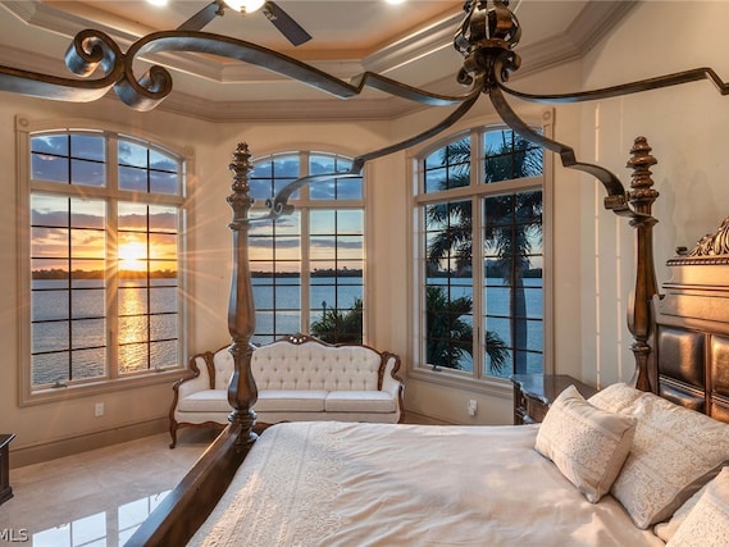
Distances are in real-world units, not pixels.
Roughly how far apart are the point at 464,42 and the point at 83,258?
3.84 metres

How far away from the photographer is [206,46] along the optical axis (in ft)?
3.53

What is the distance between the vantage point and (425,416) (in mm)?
4264

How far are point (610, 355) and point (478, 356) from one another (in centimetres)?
122

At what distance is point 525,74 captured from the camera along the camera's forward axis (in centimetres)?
366

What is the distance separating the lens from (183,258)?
14.4 feet

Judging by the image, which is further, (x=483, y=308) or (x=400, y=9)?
(x=483, y=308)

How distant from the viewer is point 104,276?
3.95 m

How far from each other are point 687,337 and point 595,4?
234 centimetres

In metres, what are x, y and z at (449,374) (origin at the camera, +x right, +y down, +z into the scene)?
(0.82, 0.99, 4.14)

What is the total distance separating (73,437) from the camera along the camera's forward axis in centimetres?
364

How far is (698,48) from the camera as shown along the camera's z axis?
225 centimetres

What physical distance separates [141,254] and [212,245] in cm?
69

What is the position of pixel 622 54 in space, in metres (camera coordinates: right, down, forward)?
(1.70, -1.45, 2.86)

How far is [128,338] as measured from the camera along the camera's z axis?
4084mm

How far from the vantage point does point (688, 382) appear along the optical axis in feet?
6.01

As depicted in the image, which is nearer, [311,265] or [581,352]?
[581,352]

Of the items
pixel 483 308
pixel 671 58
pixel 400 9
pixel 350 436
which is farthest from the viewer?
pixel 483 308

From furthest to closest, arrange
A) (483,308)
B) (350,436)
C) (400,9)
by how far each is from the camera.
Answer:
(483,308), (400,9), (350,436)

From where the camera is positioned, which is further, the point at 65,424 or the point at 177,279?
the point at 177,279

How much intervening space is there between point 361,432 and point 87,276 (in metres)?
3.30

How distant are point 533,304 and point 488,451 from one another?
2205 millimetres

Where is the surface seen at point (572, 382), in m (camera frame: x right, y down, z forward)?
(1.49, 0.79, 3.10)
